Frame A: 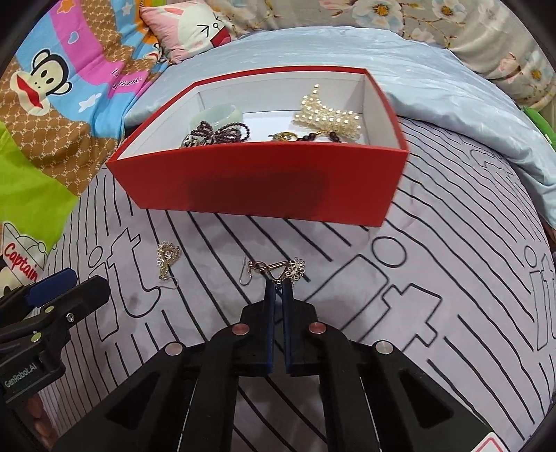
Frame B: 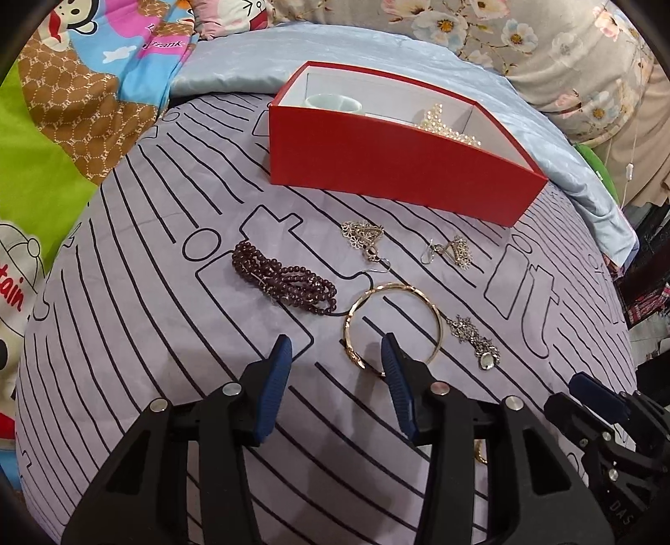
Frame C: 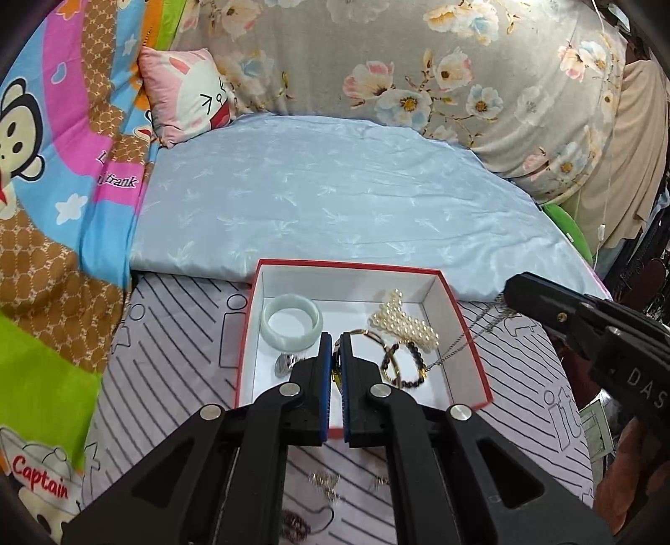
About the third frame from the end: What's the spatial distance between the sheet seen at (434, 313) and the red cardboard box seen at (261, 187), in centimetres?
13.7 cm.
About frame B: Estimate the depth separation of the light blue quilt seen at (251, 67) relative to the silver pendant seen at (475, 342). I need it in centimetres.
12.5 cm.
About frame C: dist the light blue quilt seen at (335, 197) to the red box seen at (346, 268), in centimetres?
21.0 cm.
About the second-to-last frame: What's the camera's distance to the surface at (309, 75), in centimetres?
24.6 cm.
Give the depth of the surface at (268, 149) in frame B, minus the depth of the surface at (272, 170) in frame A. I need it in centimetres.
9.4 cm.
